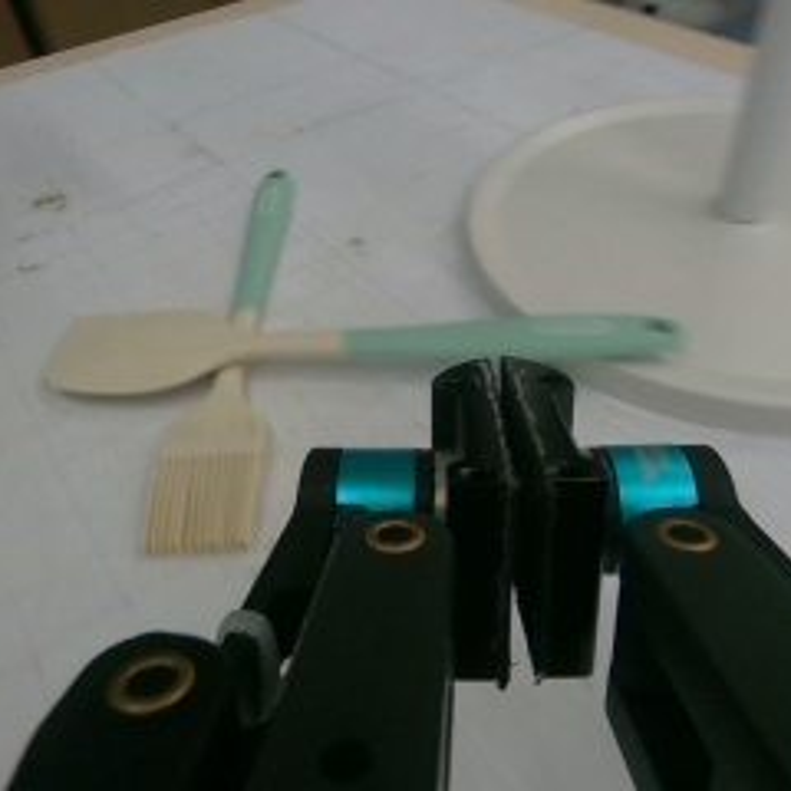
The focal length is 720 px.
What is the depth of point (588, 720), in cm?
15.5
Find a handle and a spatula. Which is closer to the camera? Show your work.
Handle: pixel (535, 337), depth ≈ 22.2 cm
Spatula: pixel (126, 354), depth ≈ 24.7 cm
Depths: 22.2 < 24.7
Closer to the camera: handle
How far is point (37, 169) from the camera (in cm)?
35.8
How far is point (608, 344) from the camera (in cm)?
21.4
